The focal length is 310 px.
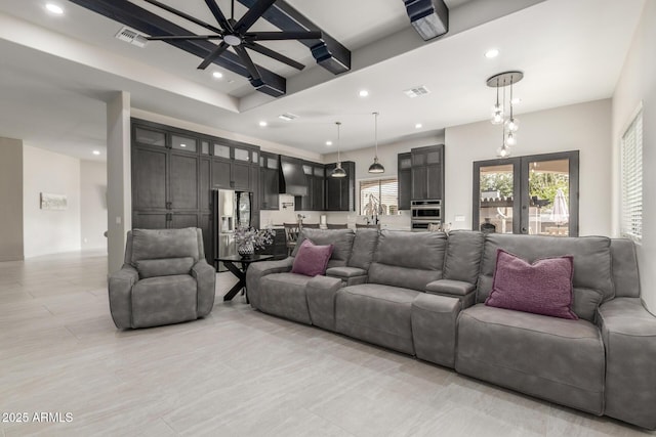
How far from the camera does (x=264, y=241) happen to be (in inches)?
180

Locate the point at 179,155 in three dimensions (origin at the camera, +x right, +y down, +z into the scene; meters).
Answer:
(-2.77, -1.19, 5.83)

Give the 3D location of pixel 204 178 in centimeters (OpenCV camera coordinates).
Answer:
(-245, -79, 620)

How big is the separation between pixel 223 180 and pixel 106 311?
343 centimetres

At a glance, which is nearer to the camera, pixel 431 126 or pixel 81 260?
pixel 431 126

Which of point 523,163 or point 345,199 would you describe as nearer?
point 523,163

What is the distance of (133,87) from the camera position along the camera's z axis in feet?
15.0

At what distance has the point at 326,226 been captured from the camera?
788 cm

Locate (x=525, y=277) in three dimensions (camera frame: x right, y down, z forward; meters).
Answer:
(1.44, 0.43, 2.28)

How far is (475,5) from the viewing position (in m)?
3.07

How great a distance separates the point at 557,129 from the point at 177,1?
19.4 feet

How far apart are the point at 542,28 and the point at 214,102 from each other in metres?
4.61

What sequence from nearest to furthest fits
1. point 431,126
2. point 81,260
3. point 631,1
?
1. point 631,1
2. point 431,126
3. point 81,260

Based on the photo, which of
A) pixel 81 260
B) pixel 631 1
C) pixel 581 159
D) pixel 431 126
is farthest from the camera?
pixel 81 260

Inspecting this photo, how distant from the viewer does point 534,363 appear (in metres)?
1.90

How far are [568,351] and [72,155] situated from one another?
1256cm

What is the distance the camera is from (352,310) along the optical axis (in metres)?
2.84

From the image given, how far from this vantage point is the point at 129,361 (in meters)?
2.47

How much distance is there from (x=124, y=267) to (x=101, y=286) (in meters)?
2.25

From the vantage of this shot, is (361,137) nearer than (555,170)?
No

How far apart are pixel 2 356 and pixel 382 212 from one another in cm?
706

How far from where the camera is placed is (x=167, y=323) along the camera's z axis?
3291 millimetres

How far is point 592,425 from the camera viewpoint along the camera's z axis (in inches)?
67.7
